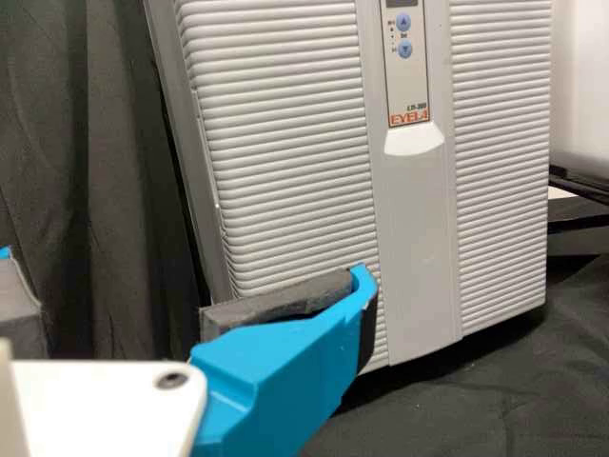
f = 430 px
> Between the spot at pixel (476,365) and the spot at pixel (237,116), what's closest to the camera?
the spot at pixel (237,116)
> Which of the spot at pixel (604,391) and the spot at pixel (313,16) is the camera farther from?
the spot at pixel (604,391)
> Is the camera more than 42 centimetres away from the spot at pixel (278,177)? True or false?
false
